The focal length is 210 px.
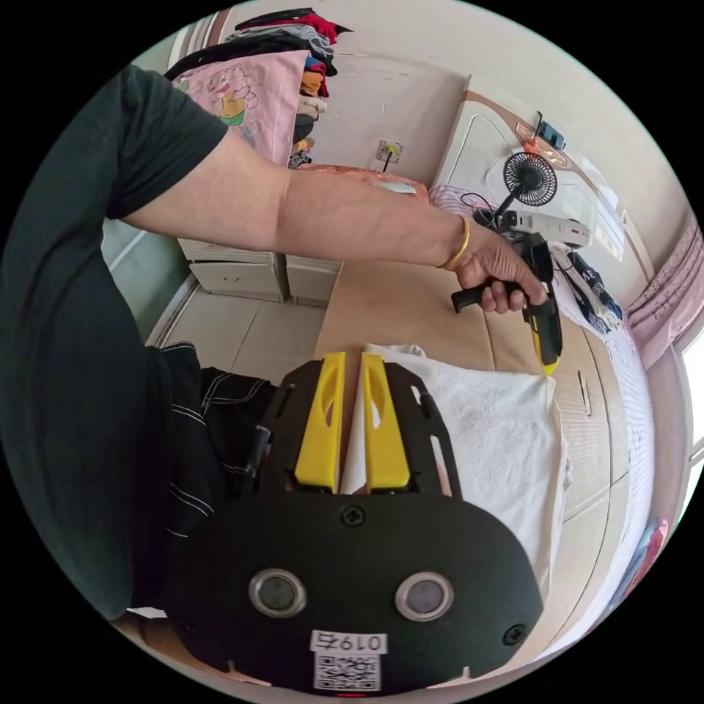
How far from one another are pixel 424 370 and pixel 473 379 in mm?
97

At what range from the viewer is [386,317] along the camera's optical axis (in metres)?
0.366

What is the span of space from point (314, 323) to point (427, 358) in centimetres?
119.1

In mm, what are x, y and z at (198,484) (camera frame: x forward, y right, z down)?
(238, -249, 201)

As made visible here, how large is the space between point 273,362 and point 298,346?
0.635 ft

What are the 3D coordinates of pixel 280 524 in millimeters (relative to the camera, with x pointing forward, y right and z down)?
(42, -19, 44)

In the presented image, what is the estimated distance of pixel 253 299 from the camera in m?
1.474

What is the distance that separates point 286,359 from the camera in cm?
127.1

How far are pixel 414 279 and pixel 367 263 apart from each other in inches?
4.44

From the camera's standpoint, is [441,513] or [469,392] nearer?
[441,513]

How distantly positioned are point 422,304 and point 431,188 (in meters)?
1.099

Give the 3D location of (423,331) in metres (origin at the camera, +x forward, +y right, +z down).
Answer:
(0.365, 0.129, -0.050)

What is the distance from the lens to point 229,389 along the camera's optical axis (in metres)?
0.340

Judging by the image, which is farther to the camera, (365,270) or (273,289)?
(273,289)

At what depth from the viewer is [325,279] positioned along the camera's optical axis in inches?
46.24

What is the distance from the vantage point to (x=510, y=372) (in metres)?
0.352

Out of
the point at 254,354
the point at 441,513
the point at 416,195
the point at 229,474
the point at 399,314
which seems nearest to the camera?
the point at 441,513

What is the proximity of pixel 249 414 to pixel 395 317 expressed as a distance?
1.015 ft

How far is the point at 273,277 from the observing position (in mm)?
1227

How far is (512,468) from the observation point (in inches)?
10.09

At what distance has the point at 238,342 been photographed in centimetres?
129.2

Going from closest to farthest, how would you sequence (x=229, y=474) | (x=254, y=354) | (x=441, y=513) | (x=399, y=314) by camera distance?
(x=441, y=513), (x=229, y=474), (x=399, y=314), (x=254, y=354)

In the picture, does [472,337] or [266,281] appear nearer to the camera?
[472,337]
